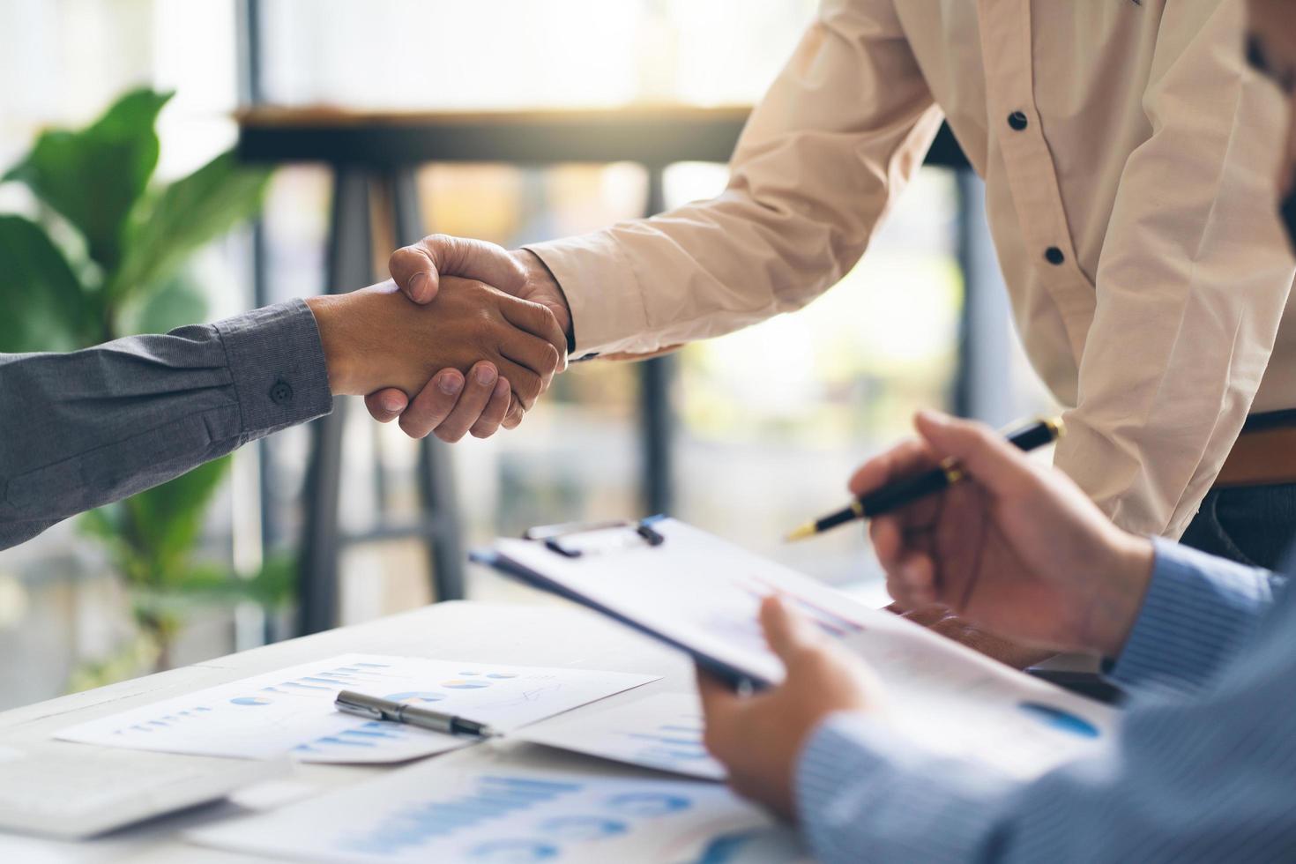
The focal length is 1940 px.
the silver and black pen at (410, 715) measured width	0.4 inches.
dist the clipboard at (733, 642) to the silver and black pen at (410, 715)	7.6 inches.
the document with bar chart at (336, 732) span	12.1 inches.
